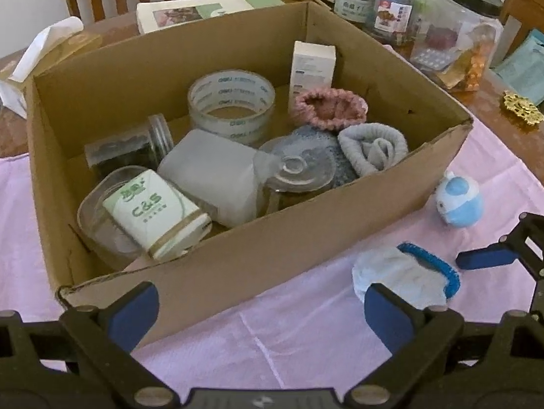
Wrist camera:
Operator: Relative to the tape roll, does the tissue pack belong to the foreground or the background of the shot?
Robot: the foreground
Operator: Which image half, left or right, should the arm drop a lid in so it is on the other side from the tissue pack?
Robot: right
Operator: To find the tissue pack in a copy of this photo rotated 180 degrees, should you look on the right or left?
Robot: right
